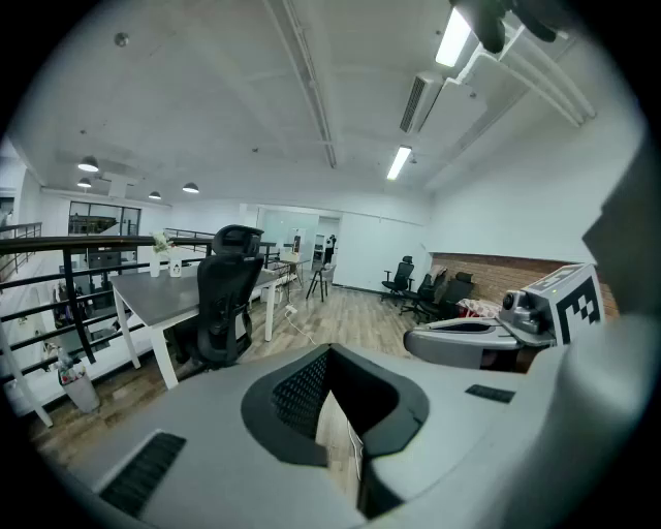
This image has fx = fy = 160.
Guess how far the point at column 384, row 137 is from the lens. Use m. Roughly 2.43m
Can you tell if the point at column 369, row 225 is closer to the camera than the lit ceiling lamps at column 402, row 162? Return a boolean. False
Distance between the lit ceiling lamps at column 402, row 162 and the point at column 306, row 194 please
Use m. Roughly 2.61m
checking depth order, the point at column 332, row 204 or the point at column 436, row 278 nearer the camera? The point at column 436, row 278
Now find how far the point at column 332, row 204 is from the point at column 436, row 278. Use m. Roughly 3.13m
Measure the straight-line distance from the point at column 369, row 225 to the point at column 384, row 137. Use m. Roughly 2.14m
